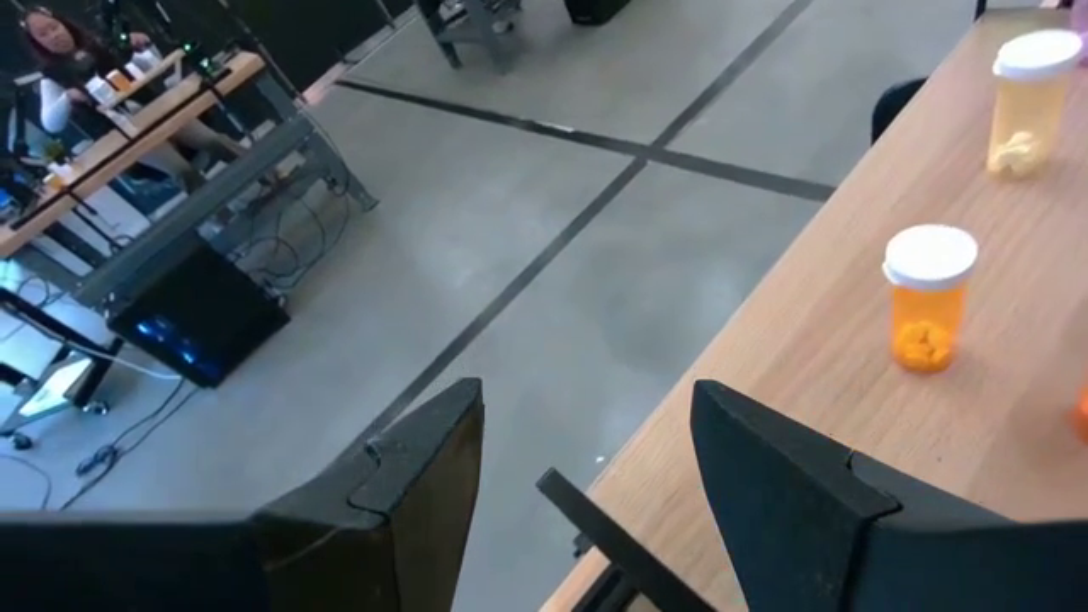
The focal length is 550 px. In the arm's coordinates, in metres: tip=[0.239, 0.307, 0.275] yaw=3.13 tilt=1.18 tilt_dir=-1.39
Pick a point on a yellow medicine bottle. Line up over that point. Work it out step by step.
Yellow medicine bottle: pixel (930, 255)
Spot straight below the gripper: (739, 610)
Offset right in the image ≈ 0.098 m
Offset up in the image ≈ 0.082 m
Image right, in the arm's axes = (cos(yaw), sin(yaw)) = (cos(3.13), sin(3.13)) = (-1.000, 0.012)
Image up, in the arm's axes = (-sin(yaw), cos(yaw)) = (-0.012, -1.000)
Move = offset right × image right + offset up × image up = 0.098 × (-1.000, 0.012) + 0.082 × (-0.012, -1.000) = (-0.099, -0.081) m
New position = tip + move = (0.239, 0.307) + (-0.099, -0.081) = (0.140, 0.226) m
Distance to move = √((-0.099)² + (-0.081)²) = 0.128 m
Lined up before moving (within 0.02 m)? 0.128 ≥ 0.02, so no
